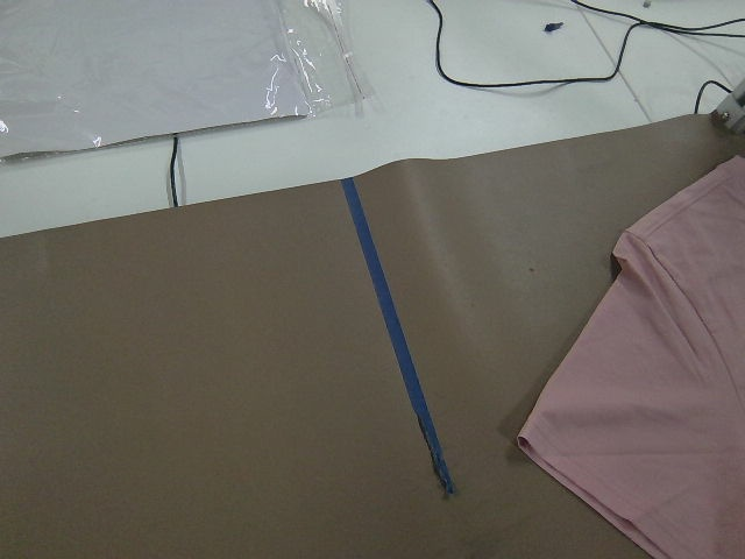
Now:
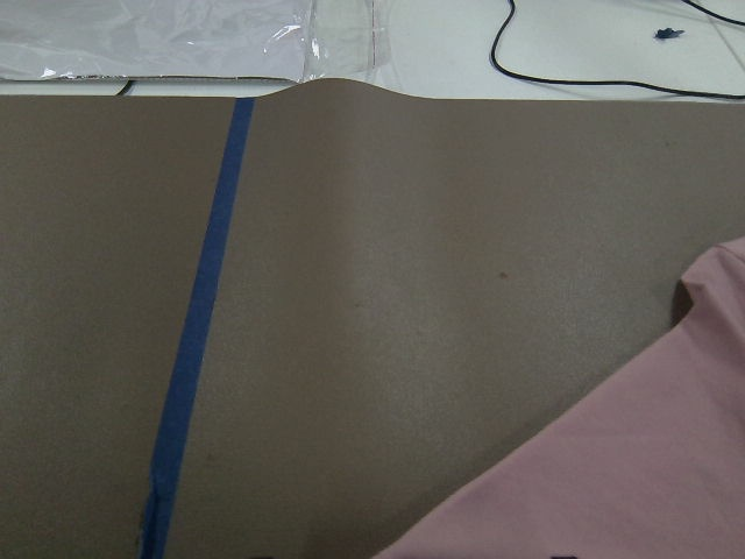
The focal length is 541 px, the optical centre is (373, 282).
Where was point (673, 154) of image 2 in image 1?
[594, 174]
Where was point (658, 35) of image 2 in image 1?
[546, 29]
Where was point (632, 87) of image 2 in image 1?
[541, 85]
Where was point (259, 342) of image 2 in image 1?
[431, 335]
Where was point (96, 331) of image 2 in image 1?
[347, 349]
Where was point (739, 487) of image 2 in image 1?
[652, 349]
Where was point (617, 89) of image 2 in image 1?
[530, 84]
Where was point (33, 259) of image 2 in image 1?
[287, 318]
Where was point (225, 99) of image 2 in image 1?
[334, 182]
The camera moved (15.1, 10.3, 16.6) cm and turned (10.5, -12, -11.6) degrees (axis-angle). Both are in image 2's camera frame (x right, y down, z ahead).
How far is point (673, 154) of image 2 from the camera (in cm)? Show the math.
Same point in image 1: (594, 174)
Lens distortion: small
Corrected for the turn = (594, 174) rotated by (-10.5, 12, 11.6) degrees = (746, 331)
Parallax in y = 331 - 154 = 177 px
Pixels from centre = 331 - 282 = 49 px
Depth = (focal length * move down - pixels from centre * move ahead) / parallax = (541 * 10.3 - 49 * 16.6) / 177 = (5572.3 - 813.4) / 177 = 4758.9 / 177 = 26.9 cm
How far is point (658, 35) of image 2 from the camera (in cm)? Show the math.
Same point in image 1: (546, 29)
Lens distortion: small
Corrected for the turn = (546, 29) rotated by (-10.5, 12, 11.6) degrees = (707, 174)
Parallax in y = 174 - 35 = 139 px
Pixels from centre = 174 - 282 = -108 px
Depth = (focal length * move down - pixels from centre * move ahead) / parallax = (541 * 10.3 - (-108) * 16.6) / 139 = (5572.3 - (-1792.8)) / 139 = 7365.1 / 139 = 53.0 cm
